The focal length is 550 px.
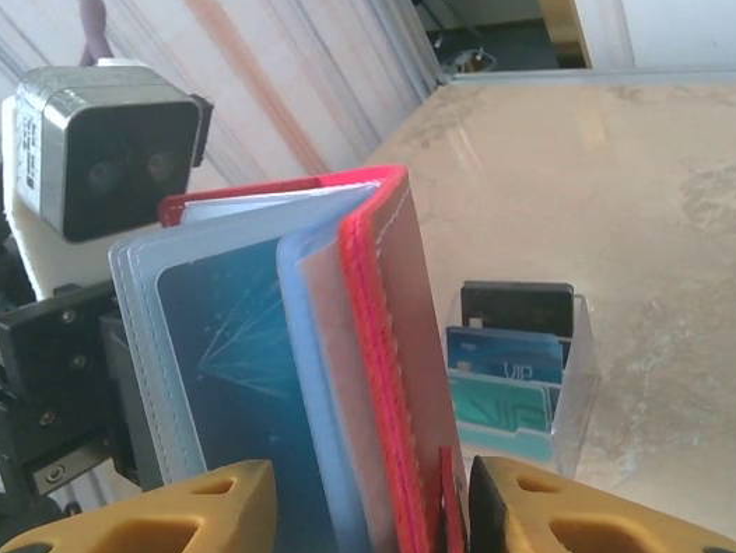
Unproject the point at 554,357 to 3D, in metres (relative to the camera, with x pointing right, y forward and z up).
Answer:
(0.125, 0.366, -0.054)

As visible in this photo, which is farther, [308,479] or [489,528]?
[308,479]

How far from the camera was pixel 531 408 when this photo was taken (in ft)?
1.197

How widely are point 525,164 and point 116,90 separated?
540mm

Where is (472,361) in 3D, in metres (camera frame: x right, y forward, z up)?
(0.077, 0.406, -0.063)

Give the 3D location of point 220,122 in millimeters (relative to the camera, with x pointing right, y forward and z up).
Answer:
(-199, 747, 208)

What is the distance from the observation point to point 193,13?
2.263 feet

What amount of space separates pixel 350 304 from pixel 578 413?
0.342 meters

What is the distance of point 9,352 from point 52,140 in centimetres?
5.9

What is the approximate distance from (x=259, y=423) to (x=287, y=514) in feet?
0.065

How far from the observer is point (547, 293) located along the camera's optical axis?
38.7 cm

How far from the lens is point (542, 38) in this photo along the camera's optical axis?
252.9cm

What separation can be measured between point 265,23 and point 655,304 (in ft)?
1.987

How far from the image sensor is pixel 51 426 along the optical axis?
16.3 cm

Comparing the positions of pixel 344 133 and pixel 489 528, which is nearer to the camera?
pixel 489 528

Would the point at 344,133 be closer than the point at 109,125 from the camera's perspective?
No

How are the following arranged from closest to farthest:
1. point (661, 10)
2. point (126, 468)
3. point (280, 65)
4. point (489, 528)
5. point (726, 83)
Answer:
1. point (489, 528)
2. point (126, 468)
3. point (726, 83)
4. point (661, 10)
5. point (280, 65)

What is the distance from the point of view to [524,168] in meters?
0.618

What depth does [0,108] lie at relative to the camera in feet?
1.969

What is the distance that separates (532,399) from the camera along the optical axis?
36.2 centimetres

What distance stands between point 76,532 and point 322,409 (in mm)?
33

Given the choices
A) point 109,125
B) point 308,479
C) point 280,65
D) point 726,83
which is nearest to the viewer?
point 308,479

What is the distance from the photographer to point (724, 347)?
1.209 feet
